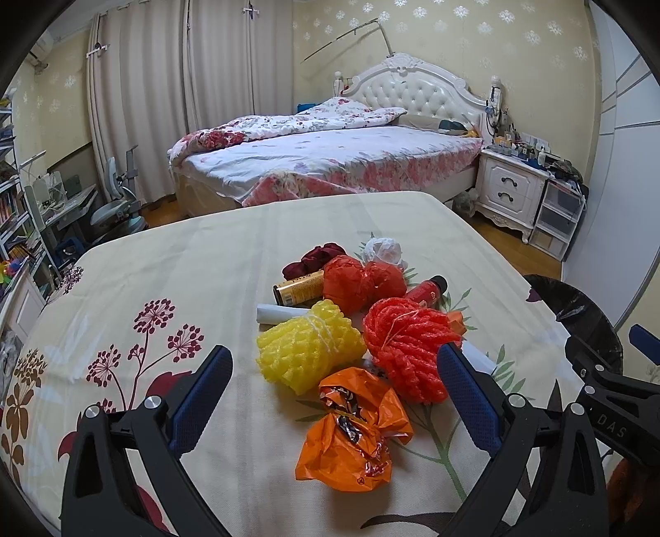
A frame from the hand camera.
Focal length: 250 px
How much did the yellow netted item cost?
I can't tell its price from a photo.
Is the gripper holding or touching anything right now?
No, the jaws are open and not holding anything.
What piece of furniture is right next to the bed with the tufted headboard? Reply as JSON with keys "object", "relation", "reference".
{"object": "white nightstand", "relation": "next to", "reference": "bed"}
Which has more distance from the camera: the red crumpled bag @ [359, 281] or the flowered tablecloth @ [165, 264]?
the flowered tablecloth
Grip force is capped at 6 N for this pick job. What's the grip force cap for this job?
6 N
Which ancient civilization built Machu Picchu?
The Inca built Machu Picchu in the 15th century.
